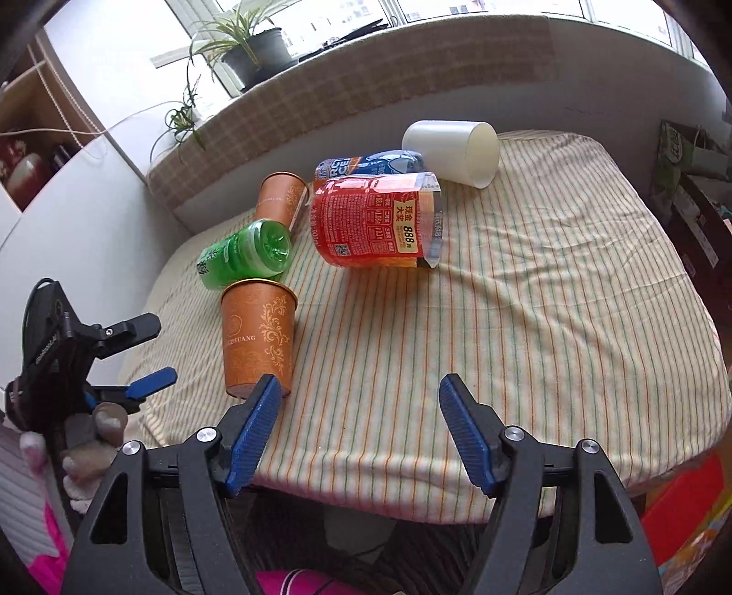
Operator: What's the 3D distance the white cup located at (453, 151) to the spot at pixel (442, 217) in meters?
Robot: 0.069 m
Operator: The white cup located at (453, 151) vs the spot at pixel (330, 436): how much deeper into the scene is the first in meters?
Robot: 0.048 m
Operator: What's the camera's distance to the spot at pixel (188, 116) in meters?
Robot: 0.377 m
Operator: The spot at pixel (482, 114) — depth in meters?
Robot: 0.367 m
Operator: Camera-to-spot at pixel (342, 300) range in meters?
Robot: 0.255 m
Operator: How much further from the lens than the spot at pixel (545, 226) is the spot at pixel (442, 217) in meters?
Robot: 0.061 m
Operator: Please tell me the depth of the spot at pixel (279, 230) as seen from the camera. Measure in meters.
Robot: 0.307 m
